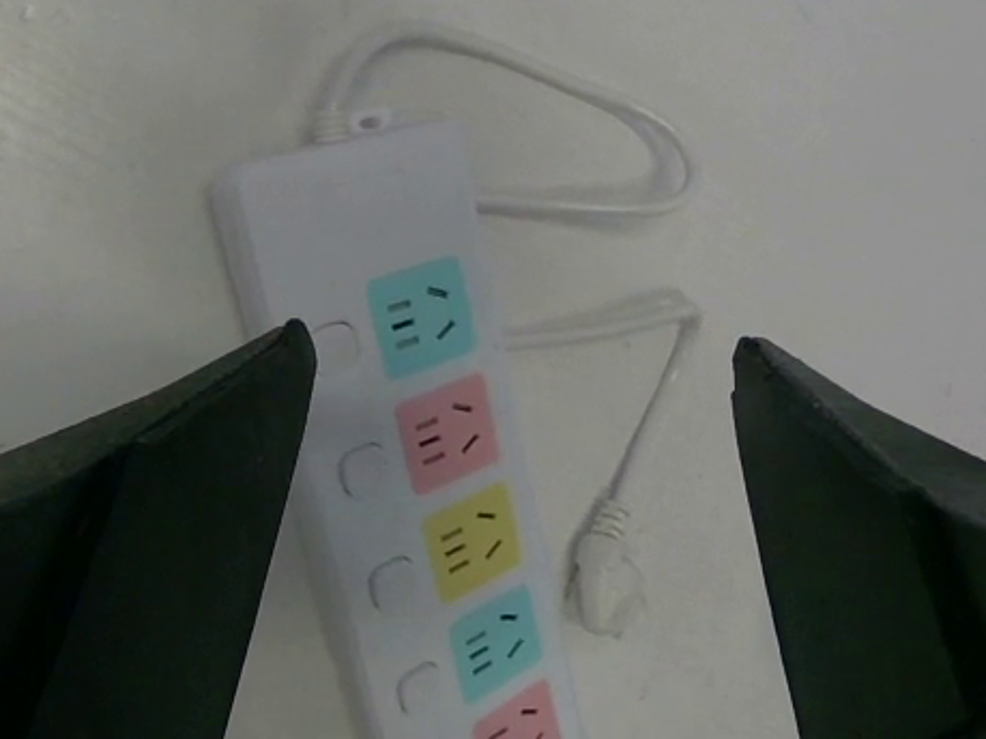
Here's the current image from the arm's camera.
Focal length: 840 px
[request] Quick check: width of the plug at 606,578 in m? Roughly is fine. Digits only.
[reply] 0.03
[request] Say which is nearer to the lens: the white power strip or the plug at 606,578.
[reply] white power strip
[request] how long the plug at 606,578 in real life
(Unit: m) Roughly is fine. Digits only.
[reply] 0.05
